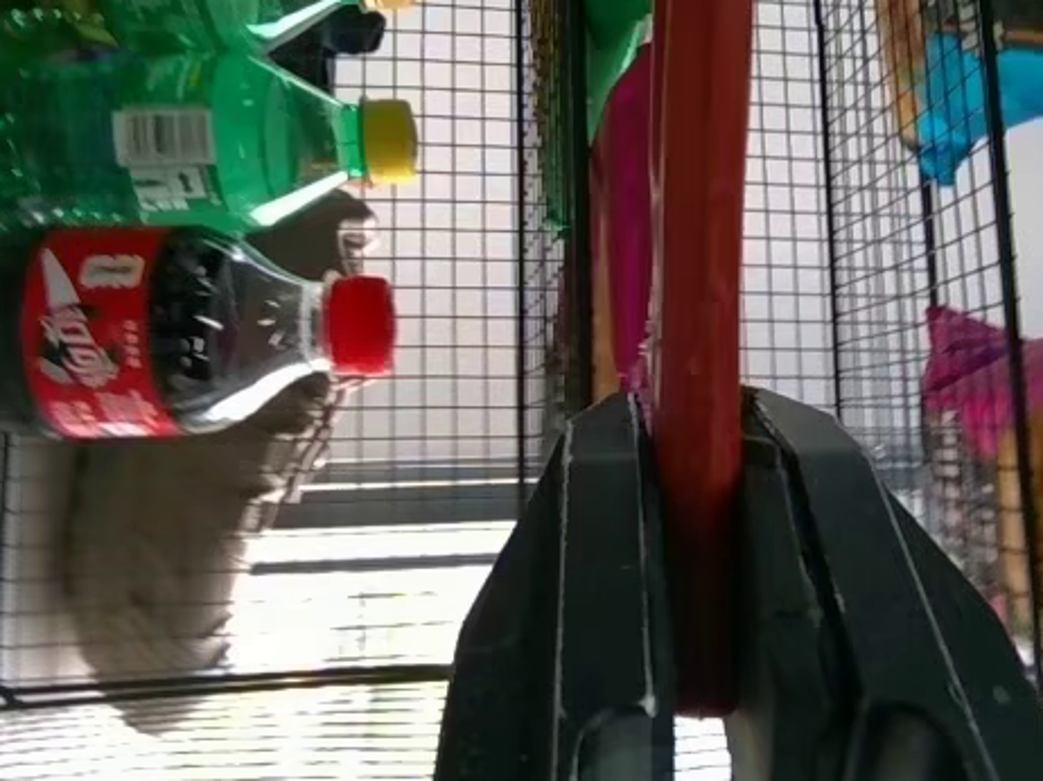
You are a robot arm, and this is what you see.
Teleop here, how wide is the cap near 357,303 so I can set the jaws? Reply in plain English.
Around 0.8 inches across.
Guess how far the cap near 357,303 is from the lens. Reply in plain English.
10.1 inches or so.
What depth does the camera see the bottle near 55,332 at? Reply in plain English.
The bottle near 55,332 sits about 8.9 inches away.
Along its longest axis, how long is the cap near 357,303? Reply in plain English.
Roughly 1.1 inches at its longest.
